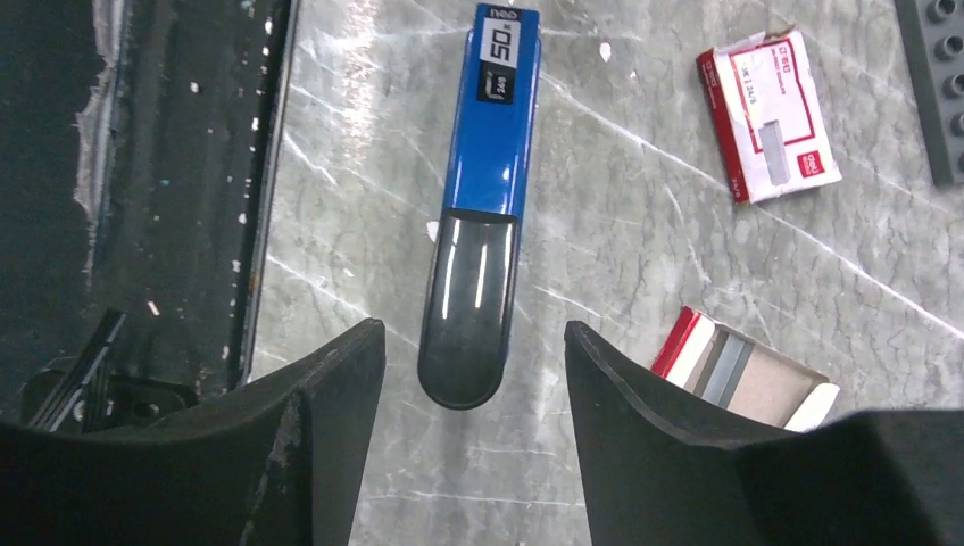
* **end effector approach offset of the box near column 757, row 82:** 10.7 cm
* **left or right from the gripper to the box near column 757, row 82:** Right
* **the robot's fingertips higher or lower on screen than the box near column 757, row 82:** Lower
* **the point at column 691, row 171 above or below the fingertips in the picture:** Above
